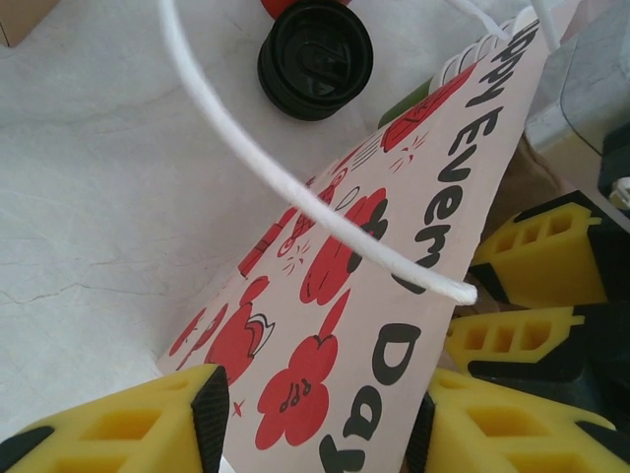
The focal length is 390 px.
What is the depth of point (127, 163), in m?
0.294
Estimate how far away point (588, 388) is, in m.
0.100
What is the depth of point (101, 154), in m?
0.287
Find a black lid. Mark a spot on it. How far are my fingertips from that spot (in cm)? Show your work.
Where the fingertips would meet: pixel (312, 384), depth ~ 9.3 cm
Black lid: pixel (316, 58), depth ~ 33.4 cm
Forward = object depth - fingertip depth = 33.4 - 9.3 = 24.1 cm
Right of the fingertips ~ 0.5 cm
Down from the fingertips ~ -19.1 cm
Total distance = sqrt(forward**2 + right**2 + down**2) = sqrt(24.1**2 + 0.5**2 + (-19.1)**2) = 30.8 cm
